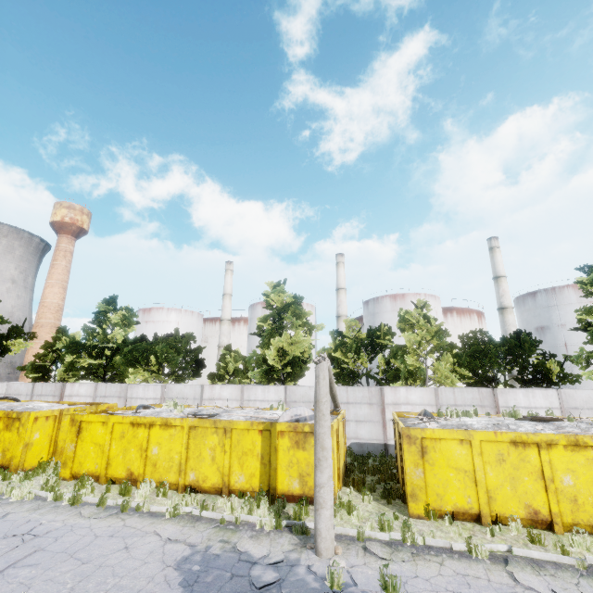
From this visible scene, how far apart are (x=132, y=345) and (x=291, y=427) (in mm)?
18875

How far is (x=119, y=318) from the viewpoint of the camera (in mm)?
26672

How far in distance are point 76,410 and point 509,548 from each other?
62.5 ft

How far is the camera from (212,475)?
1112cm

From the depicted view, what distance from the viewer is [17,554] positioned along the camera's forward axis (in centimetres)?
727

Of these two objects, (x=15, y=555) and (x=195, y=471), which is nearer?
(x=15, y=555)

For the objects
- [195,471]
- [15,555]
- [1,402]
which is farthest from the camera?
[1,402]

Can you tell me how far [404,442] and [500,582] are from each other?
12.4 feet

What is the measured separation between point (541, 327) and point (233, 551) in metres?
53.2

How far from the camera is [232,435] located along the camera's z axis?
11.3m

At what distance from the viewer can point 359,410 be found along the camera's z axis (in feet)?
56.2

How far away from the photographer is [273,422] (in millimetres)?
11039

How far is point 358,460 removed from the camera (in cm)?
1465

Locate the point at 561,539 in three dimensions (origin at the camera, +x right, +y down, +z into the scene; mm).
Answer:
(6838, 6287, 7664)

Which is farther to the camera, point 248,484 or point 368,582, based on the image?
point 248,484

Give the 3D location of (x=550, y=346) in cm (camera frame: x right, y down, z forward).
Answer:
(3686, 718, 4297)

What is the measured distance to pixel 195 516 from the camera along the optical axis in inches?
368

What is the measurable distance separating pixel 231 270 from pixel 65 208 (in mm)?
44293

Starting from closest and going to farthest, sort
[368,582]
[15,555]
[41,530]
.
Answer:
[368,582] → [15,555] → [41,530]

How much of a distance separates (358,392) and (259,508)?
897 cm

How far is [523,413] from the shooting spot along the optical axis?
50.2 ft

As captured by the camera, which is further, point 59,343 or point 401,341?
point 401,341

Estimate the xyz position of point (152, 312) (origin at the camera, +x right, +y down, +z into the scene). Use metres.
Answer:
(-28.05, 3.16, 57.72)
